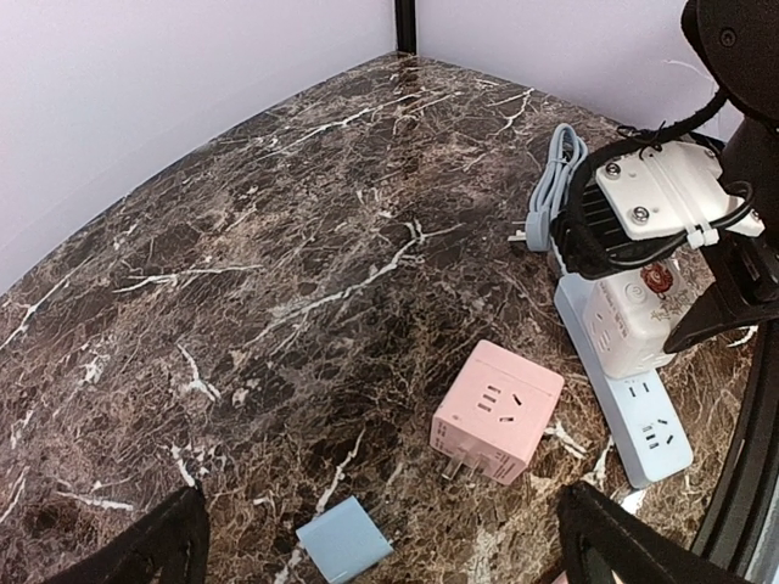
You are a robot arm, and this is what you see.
[request] Answer down or up: on screen, which way is the adapter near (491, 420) from the small blue square?
[reply] up
[request] Assuming the gripper stays put, which way should the small blue square be moved to align with it? Answer left or right.
[reply] right
[request] State whether the gripper appears to the left or right of the adapter in the photo.
[reply] left
[request] Would a 16 cm forward shift leave the gripper's fingertips short of the adapter?
[reply] no
